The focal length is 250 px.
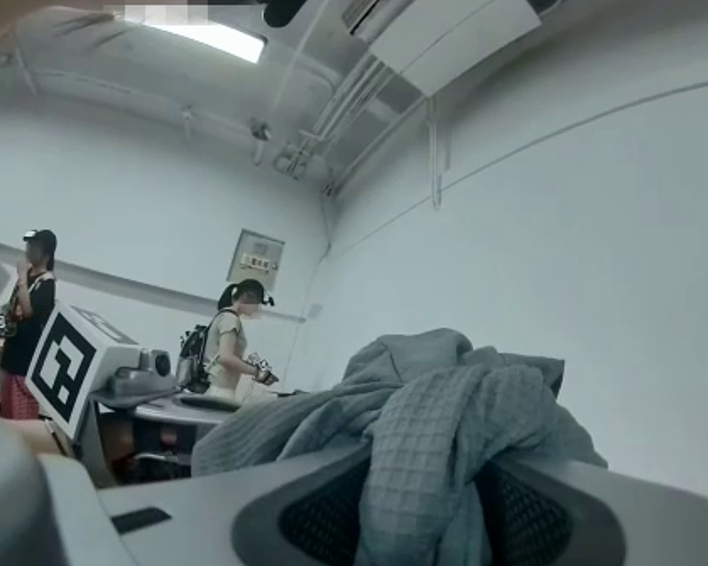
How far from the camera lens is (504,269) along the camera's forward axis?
901 mm

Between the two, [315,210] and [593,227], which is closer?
[593,227]

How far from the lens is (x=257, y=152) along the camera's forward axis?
8.797 feet

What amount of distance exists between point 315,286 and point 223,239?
1.080m

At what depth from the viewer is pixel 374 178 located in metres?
2.444

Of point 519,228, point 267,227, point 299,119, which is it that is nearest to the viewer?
point 519,228

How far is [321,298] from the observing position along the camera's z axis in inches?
109.37

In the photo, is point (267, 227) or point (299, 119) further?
point (267, 227)

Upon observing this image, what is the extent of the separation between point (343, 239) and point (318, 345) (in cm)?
110.0

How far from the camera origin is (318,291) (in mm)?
2874

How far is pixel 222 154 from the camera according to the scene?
2.735 meters

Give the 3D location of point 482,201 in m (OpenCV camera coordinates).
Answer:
(0.597, -0.410, 1.113)

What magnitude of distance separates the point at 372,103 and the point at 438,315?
1969 mm

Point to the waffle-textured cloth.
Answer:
[424,470]

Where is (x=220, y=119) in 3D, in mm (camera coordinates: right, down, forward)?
(-1394, -1623, 2376)

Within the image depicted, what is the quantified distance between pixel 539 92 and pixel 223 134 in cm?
294.1

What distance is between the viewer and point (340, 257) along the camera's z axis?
103.21 inches

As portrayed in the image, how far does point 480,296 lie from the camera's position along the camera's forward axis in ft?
3.204
